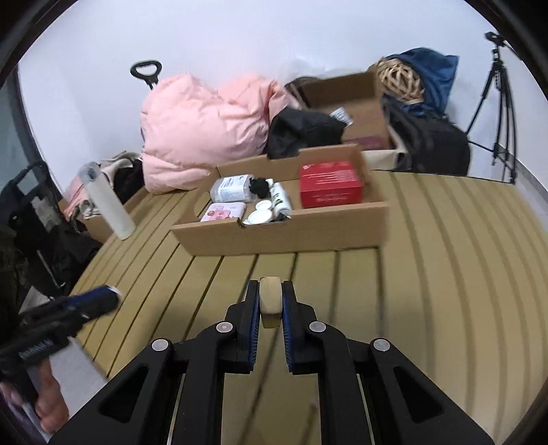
Which is at less depth: the red box near <331, 185> or the pink pack near <224, 211>? the red box
Report the depth value at the pink quilt near <205, 126>. 42.8 centimetres
Order the tall white bottle near <108, 202> and the spot at pixel <199, 300> by distance to the camera: which is closest? the spot at pixel <199, 300>
Between the small cream block near <270, 300> and the open cardboard tray near <283, 232>, what's closest to the camera? the small cream block
Can you tell me which is farther away, the spot at pixel <217, 347> or the spot at pixel <314, 285>? the spot at pixel <314, 285>
Is the spot at pixel <130, 297> nearer to the point the photo was taken from than the spot at pixel <106, 254>? Return a boolean. true
